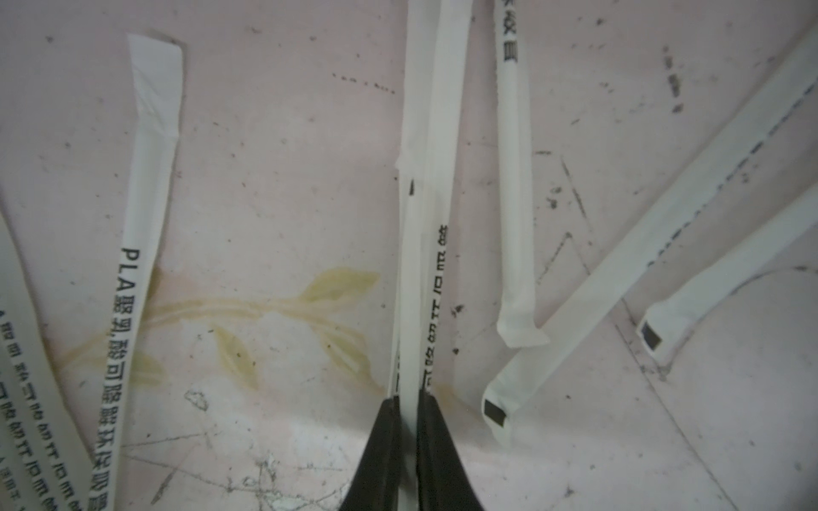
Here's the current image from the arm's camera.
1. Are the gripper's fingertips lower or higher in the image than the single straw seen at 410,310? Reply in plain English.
In the image, the gripper's fingertips appear lower than the single straw seen at 410,310.
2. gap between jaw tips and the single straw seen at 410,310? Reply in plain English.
The distance separating the single straw seen at 410,310 from the fingertips is 3 cm.
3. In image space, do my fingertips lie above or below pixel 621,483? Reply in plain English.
The fingertips appear above pixel 621,483 in the picture.
